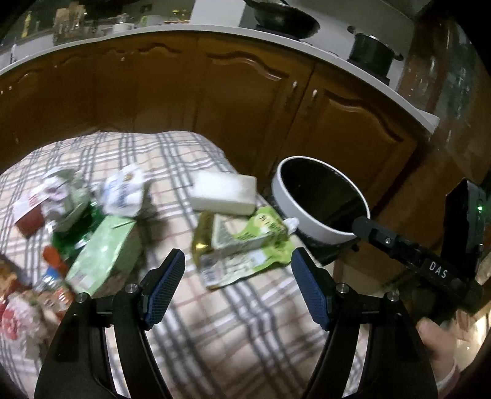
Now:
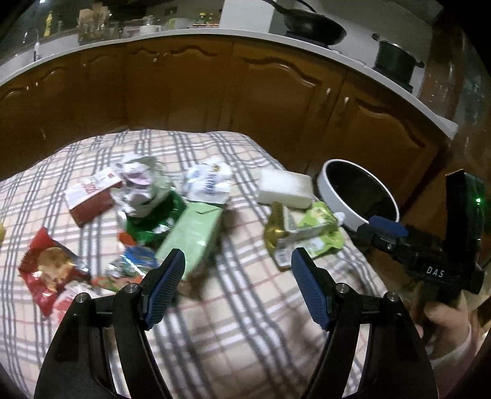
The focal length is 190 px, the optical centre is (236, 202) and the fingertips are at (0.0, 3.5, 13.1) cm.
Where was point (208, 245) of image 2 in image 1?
[117, 261]
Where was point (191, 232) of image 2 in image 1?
[102, 248]
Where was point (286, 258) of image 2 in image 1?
[215, 276]
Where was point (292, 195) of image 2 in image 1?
[230, 202]
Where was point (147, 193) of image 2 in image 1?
[61, 208]
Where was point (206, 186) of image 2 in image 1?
[118, 197]
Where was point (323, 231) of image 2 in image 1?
[266, 242]
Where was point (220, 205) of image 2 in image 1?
[132, 217]
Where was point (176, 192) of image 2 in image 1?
[96, 204]
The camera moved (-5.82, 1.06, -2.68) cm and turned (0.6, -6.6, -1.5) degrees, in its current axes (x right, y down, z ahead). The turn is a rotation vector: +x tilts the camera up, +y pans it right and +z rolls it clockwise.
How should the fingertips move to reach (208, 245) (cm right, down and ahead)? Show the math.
Same point in image 1: (117, 261)
Lens distortion: too large to triangulate
Depth by eye ≈ 17.1 cm
Right of the camera ≈ -2.6 cm
Down from the camera ≈ 4.0 cm
From the fingertips = (right, down, depth) − fingertips = (-2.6, 4.0, 17.1) − (0.0, 3.5, 13.1) = (-2.6, 0.5, 4.0) cm
Between the fingers? no
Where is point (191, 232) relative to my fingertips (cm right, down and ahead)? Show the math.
Same point in image 1: (102, 248)
Lens distortion: too large to triangulate
Depth by eye ≈ 16.5 cm
Right of the camera = (x − centre x) × depth ÷ focal length = (191 − 236) × 16.5 ÷ 190 = -3.9 cm
Down from the camera = (y − centre y) × depth ÷ focal length = (232 − 202) × 16.5 ÷ 190 = 2.6 cm
From the fingertips = (right, down, depth) − fingertips = (-3.9, 2.6, 16.5) − (0.0, 3.5, 13.1) = (-3.9, -0.9, 3.4) cm
Between the fingers? no
